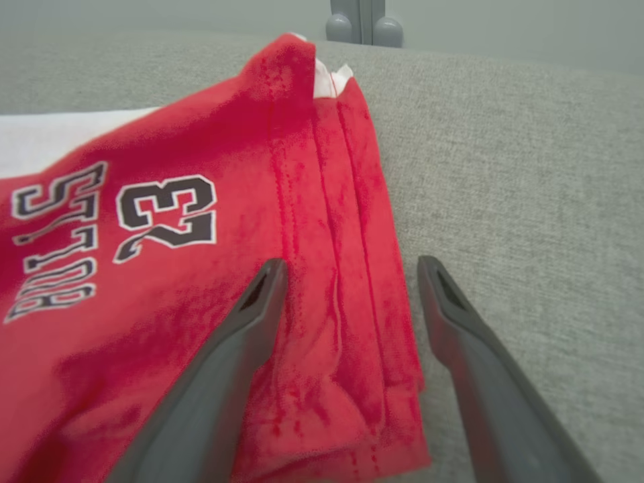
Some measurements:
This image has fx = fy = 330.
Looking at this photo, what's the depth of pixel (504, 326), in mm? 94 millimetres
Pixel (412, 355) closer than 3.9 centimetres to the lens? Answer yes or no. no
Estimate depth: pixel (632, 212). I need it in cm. 10.9 centimetres
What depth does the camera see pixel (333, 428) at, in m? 0.082 metres
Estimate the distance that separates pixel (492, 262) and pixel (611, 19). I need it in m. 0.426 metres
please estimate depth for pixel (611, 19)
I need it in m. 0.331 metres
